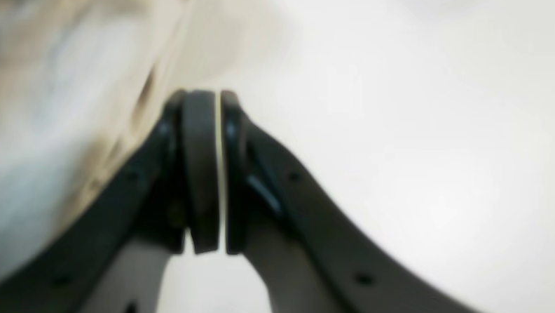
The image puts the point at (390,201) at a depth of twenty-one centimetres.
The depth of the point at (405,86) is twenty-four centimetres.
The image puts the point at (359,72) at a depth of twenty-three centimetres.
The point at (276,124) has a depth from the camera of twenty-one centimetres.
